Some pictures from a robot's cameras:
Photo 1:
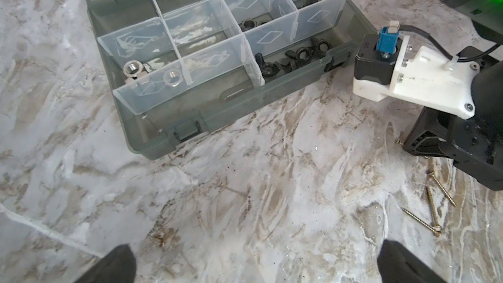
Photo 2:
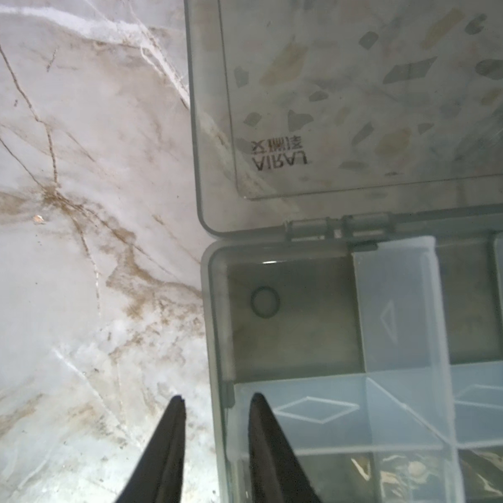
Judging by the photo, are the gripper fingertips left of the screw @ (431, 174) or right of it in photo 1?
left

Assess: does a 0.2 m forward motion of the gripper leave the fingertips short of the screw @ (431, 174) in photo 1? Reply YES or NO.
NO

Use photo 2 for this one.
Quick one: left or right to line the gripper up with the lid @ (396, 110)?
right

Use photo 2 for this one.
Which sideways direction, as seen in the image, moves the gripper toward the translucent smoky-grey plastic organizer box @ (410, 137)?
right

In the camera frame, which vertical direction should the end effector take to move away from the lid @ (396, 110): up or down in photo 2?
down

